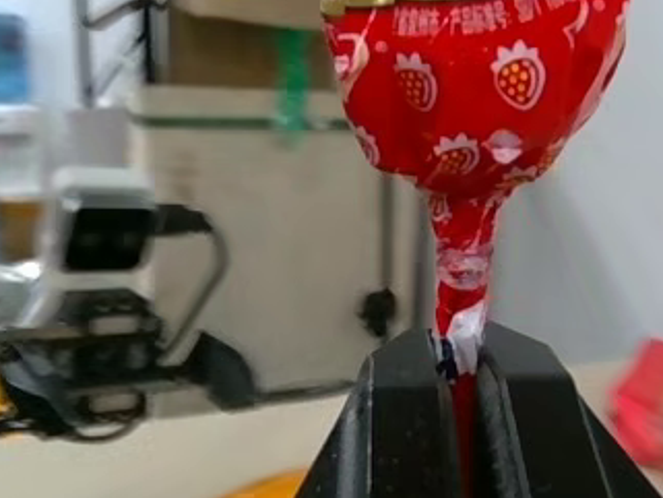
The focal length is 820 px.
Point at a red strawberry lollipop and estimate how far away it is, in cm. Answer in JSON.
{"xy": [476, 25], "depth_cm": 8.4}
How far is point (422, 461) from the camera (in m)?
0.068
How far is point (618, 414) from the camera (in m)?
0.670
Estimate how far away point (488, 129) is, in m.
0.086
